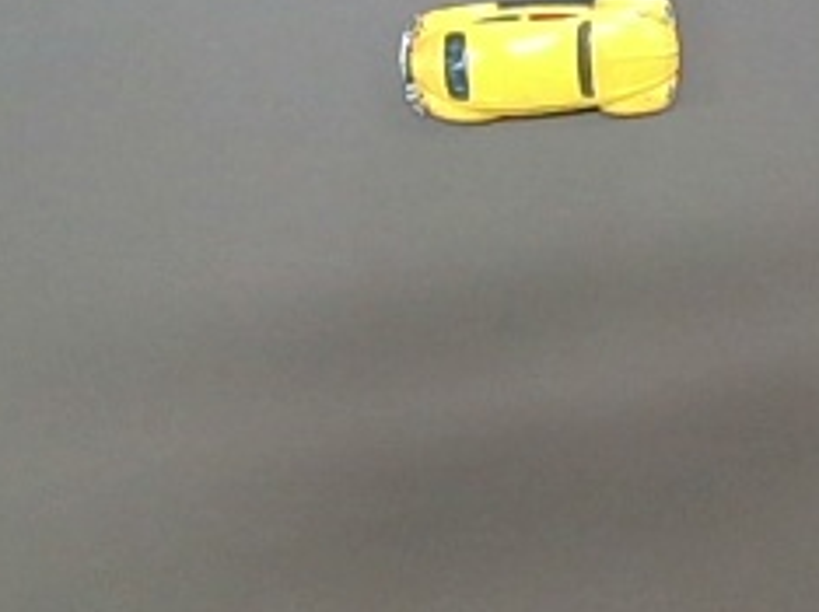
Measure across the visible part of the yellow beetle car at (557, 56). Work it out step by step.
Physical size ≈ 10.8 cm
Opposite edges: (400, 64), (676, 51)
Apparent size = sqrt((676 - 400)^2 + (64 - 51)^2) = 276 px
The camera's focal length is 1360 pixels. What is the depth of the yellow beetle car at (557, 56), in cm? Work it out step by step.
Distance from the camera = focal length * physical size / apparent size = 1360 * 10.8 / 276 = 53.2 cm
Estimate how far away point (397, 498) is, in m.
0.583
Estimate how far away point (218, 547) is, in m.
0.587
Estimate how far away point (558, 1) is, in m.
0.545
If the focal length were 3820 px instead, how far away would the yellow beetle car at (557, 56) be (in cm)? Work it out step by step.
Distance from the camera = focal length * physical size / apparent size = 3820 * 10.8 / 276 = 149.5 cm
